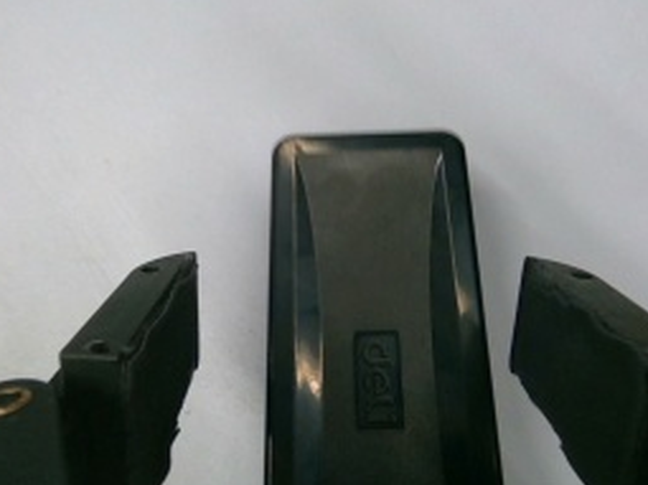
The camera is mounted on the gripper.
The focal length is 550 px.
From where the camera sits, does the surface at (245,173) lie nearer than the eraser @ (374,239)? no
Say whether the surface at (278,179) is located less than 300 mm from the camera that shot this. yes
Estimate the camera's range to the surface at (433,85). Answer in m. around 0.179 m
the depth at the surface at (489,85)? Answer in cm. around 17.8 cm
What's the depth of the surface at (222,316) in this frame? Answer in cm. around 15.4 cm
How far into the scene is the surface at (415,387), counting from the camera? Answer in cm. around 11.8 cm
